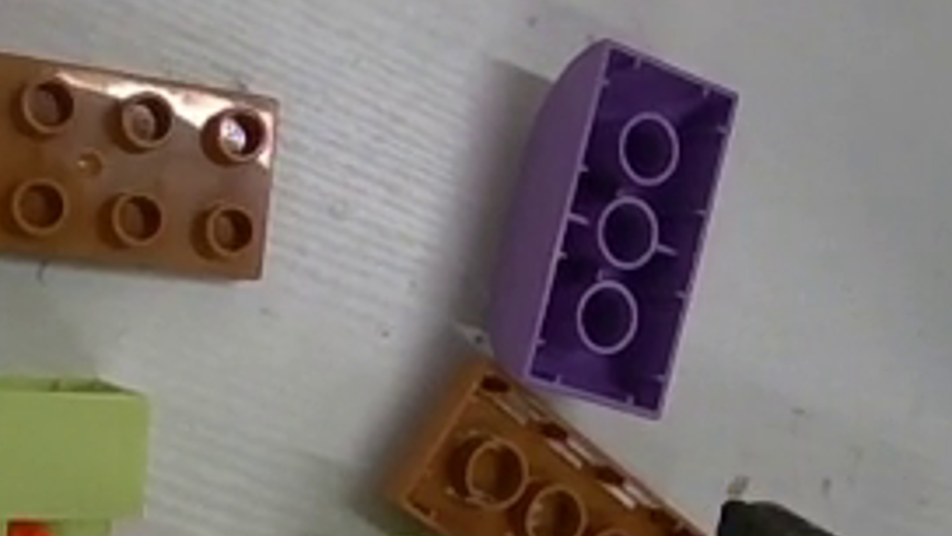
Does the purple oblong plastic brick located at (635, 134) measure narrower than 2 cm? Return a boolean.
false
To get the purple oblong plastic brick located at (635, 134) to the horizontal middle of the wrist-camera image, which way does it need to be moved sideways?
left
